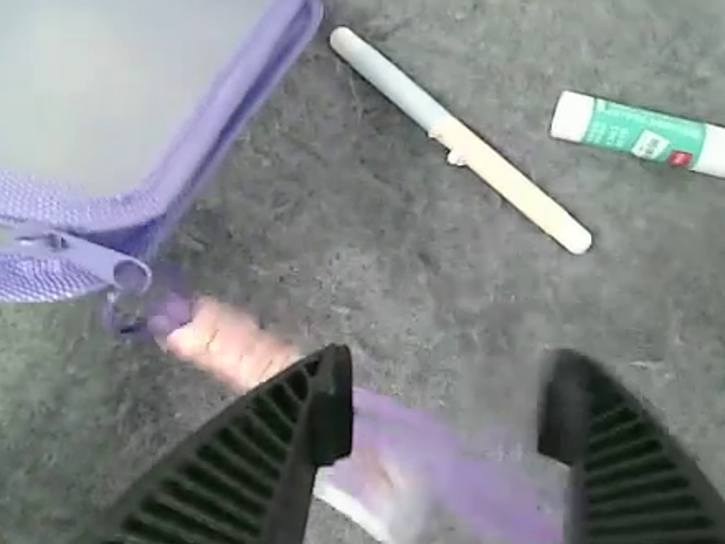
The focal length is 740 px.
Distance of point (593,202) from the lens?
12.2 inches or so.
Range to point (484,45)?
Point (484,45) sits about 12.7 inches away.
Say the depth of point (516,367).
Estimated at 12.1 inches.
